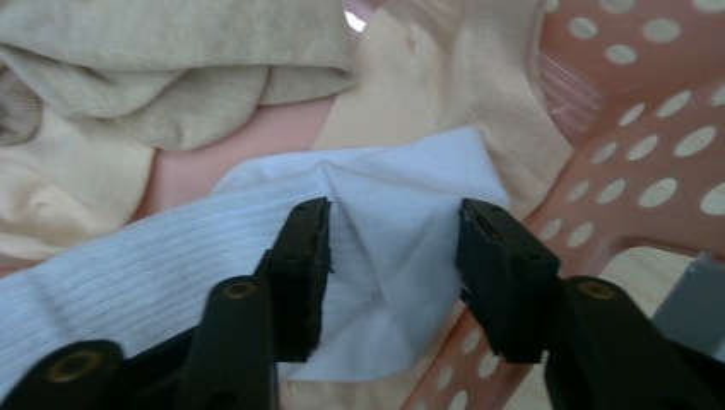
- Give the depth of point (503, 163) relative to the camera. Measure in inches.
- approx. 5.3 in
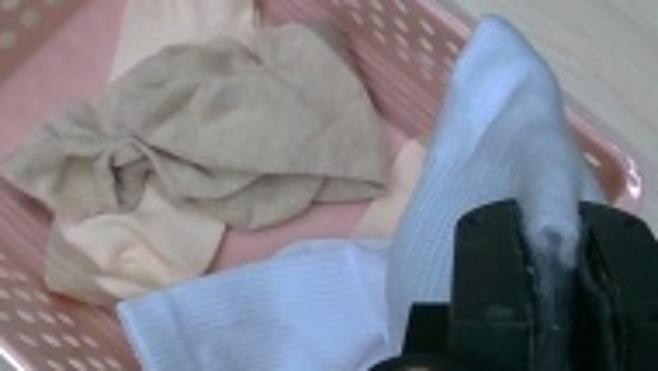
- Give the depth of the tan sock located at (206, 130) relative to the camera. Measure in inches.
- approx. 14.5 in
